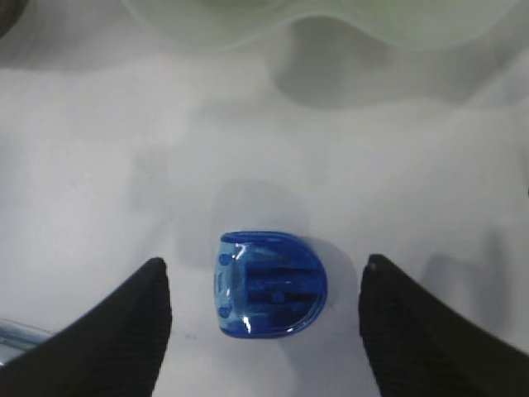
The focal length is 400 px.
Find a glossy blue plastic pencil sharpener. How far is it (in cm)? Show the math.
Location: (270, 279)
Opposite edges: (214, 284), (326, 284)
Size in the image = 326 - 214 = 112 px
Real size ~ 4.0 cm
Distance = focal length * real size / size in the image = 400 * 4.0 / 112 = 14.3 cm
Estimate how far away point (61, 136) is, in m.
0.167
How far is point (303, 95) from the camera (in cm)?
16.5
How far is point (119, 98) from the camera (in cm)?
16.7
